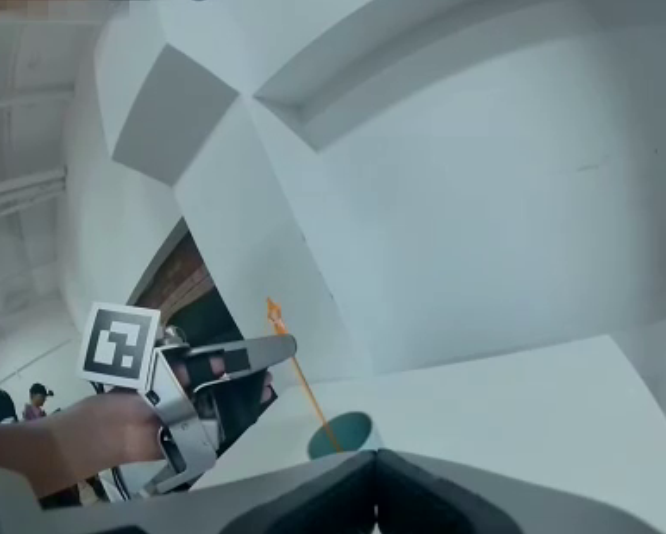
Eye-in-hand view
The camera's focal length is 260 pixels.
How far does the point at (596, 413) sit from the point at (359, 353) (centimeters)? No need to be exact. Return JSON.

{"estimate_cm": 46}

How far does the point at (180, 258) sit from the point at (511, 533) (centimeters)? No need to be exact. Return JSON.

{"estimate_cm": 143}

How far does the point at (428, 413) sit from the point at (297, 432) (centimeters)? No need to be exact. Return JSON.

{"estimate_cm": 28}

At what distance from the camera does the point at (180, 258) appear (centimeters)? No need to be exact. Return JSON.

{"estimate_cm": 122}

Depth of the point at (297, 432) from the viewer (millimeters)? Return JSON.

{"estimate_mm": 461}

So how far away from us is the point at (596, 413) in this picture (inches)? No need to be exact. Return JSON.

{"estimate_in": 7}

